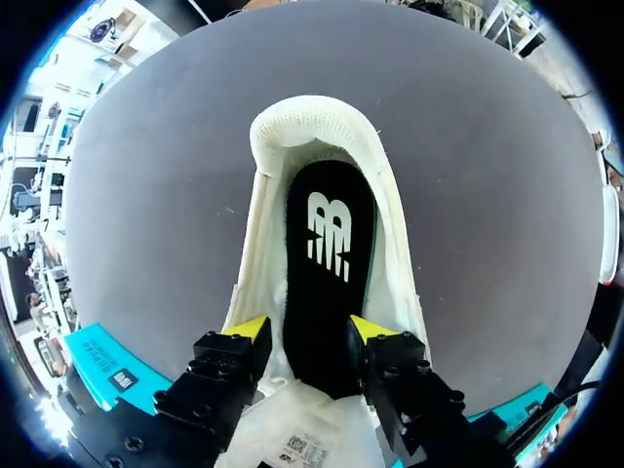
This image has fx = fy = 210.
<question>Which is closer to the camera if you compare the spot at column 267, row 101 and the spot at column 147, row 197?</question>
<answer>The spot at column 267, row 101</answer>
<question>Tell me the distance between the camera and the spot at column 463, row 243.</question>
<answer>15.7 centimeters</answer>
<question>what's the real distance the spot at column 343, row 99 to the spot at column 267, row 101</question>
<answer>7.7 centimeters</answer>
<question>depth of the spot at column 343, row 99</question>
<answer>16.3 centimeters</answer>
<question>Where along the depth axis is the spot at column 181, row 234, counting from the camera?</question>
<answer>20.2 centimeters</answer>
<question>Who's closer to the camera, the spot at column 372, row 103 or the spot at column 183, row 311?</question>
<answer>The spot at column 372, row 103</answer>
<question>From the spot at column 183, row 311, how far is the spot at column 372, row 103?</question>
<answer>31.4 centimeters</answer>
